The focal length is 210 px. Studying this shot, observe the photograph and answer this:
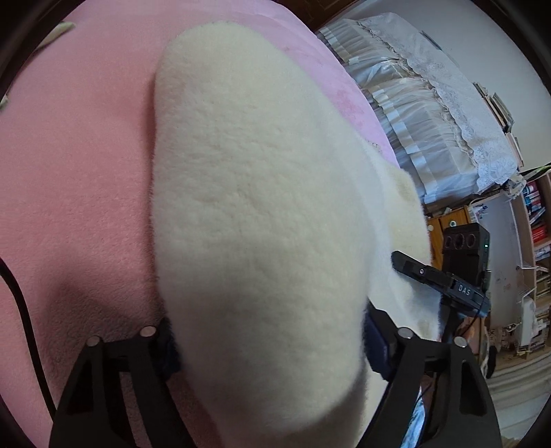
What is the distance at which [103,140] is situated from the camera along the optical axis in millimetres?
82

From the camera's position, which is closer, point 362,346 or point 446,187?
point 362,346

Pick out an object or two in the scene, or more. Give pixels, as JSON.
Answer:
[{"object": "bed", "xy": [69, 172]}, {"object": "thick cream fleece garment", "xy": [258, 207]}]

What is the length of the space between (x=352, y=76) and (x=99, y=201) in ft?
4.48

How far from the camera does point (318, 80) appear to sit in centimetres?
32.4

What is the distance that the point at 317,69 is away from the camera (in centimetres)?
35.2

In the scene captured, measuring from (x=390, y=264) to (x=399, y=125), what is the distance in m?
1.00

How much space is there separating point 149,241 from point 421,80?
1372 mm

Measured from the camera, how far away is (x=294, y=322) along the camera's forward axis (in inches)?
2.59

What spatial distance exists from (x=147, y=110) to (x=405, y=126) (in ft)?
3.63

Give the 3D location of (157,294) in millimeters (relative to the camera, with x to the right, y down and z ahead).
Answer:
(-57, 29, 89)

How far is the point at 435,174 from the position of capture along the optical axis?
0.74m

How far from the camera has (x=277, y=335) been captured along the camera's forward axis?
0.213 ft

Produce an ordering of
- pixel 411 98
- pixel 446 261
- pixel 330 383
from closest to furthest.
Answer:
1. pixel 330 383
2. pixel 446 261
3. pixel 411 98

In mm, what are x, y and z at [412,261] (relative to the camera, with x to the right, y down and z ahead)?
(131, 26, 168)

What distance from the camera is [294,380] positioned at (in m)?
0.06

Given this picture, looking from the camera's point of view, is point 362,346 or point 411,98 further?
point 411,98

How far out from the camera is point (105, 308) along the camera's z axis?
0.226 feet
